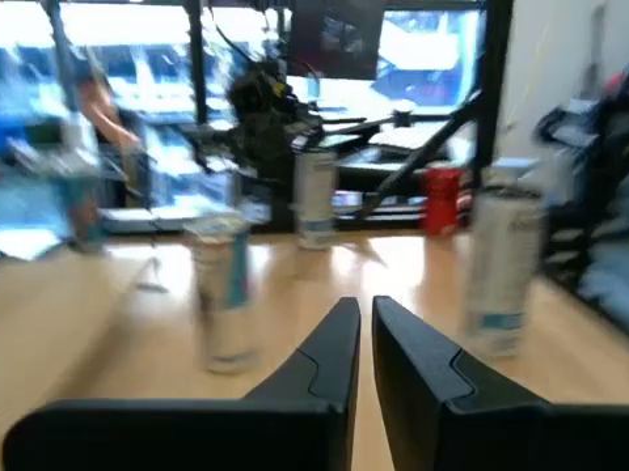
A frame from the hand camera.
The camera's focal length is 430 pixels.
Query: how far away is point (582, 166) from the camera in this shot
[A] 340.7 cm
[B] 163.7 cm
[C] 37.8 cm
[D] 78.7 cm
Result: [D] 78.7 cm
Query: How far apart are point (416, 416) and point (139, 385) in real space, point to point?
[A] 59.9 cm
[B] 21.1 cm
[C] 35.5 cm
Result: [C] 35.5 cm
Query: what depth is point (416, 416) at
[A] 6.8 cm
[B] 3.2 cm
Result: [A] 6.8 cm
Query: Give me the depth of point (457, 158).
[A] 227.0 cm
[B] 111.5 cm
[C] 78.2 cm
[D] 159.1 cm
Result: [C] 78.2 cm
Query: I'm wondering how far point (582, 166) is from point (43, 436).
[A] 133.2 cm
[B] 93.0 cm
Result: [B] 93.0 cm
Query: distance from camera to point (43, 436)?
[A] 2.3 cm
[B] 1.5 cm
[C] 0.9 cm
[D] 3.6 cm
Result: [D] 3.6 cm
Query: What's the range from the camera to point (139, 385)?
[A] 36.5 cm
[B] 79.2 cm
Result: [A] 36.5 cm
